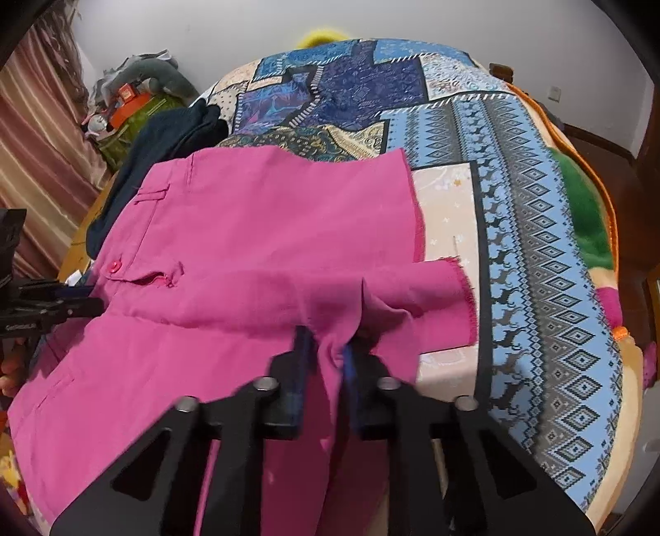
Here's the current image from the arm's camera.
Prompt: Answer this for the image: the spot at pixel (x=151, y=325) closer to the camera than the spot at pixel (x=170, y=235)?
Response: Yes

Prompt: What's the camera's distance to the spot at pixel (x=337, y=140)? A rough figure will do. Say it as you would aloud.
Response: Two hundred ninety-six millimetres

Prompt: What's the spatial distance between the spot at pixel (x=244, y=109) and the spot at pixel (x=337, y=212)? A rough figure will do. Say it as you would aloud.
Response: Four hundred forty-seven millimetres

